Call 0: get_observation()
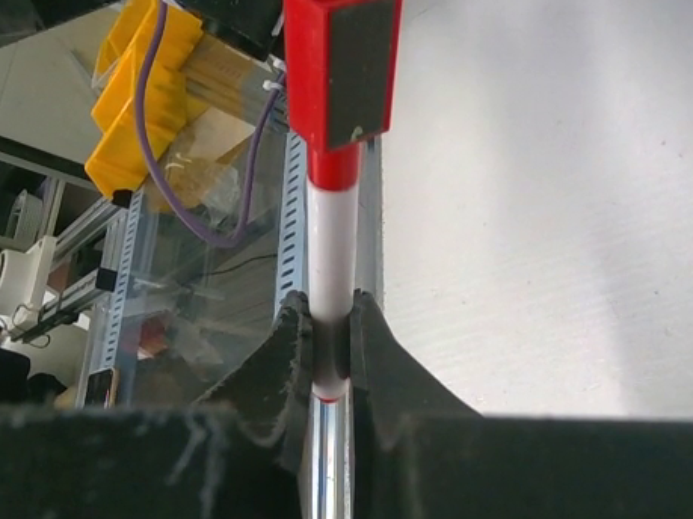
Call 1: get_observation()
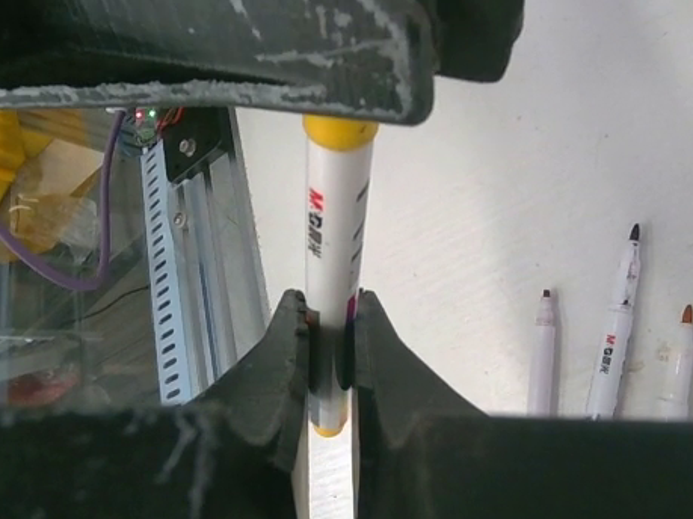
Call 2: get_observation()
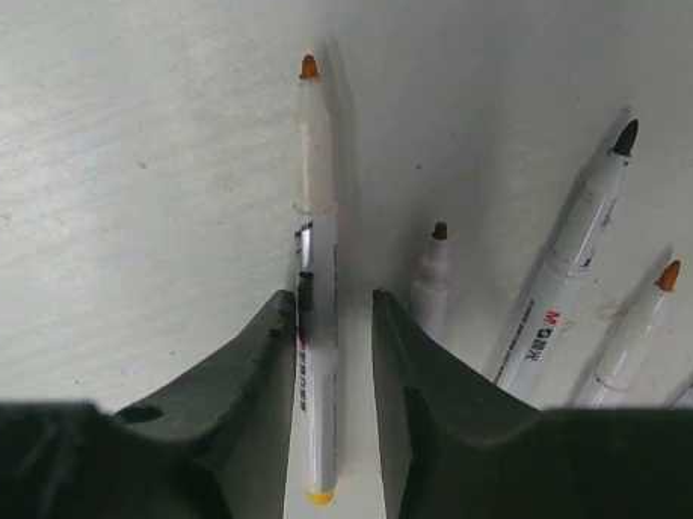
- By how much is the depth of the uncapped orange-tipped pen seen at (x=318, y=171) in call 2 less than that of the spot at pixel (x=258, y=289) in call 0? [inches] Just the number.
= 15.1
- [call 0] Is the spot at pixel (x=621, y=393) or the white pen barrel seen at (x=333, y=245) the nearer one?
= white pen barrel seen at (x=333, y=245)
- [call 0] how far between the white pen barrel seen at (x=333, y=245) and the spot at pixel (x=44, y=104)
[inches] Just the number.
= 110.7
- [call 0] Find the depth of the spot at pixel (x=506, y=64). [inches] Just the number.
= 14.1
